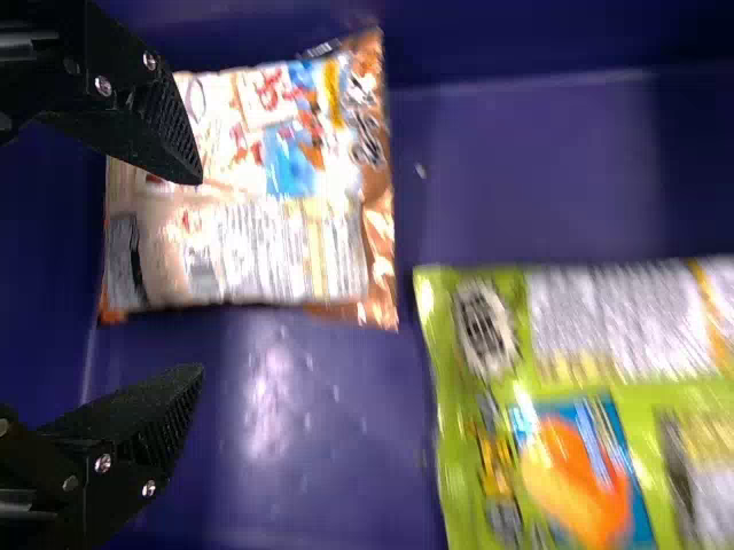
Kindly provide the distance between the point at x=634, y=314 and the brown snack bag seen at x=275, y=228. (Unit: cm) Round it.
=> 20 cm
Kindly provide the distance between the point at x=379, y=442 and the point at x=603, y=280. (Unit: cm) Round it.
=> 16 cm
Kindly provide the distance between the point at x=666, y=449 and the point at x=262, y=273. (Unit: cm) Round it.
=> 23 cm
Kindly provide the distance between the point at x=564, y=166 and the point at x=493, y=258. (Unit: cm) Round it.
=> 7 cm
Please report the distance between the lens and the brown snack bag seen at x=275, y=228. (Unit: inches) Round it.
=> 10 in
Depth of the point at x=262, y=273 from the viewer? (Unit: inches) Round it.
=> 11 in
